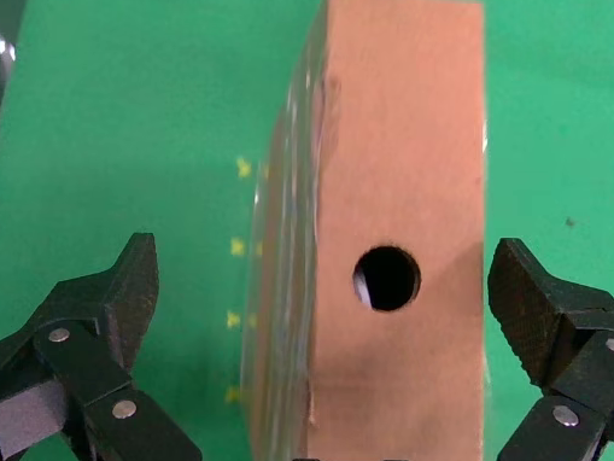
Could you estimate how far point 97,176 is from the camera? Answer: approximately 38.3cm
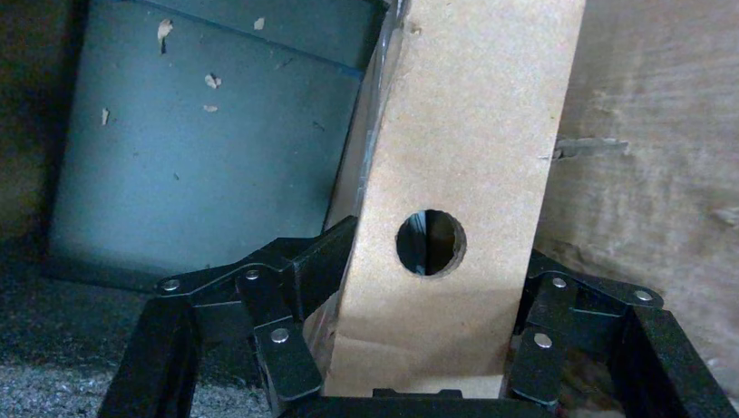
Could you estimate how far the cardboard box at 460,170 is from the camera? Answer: approximately 11.8cm
